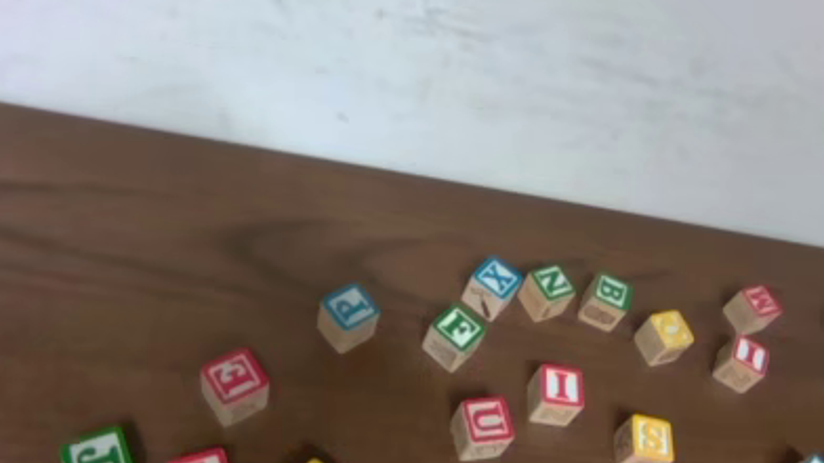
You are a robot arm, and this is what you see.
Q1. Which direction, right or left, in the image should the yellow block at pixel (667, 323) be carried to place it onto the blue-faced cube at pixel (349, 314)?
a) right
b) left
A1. b) left

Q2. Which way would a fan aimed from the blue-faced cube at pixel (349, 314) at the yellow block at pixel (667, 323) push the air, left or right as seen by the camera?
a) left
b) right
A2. b) right

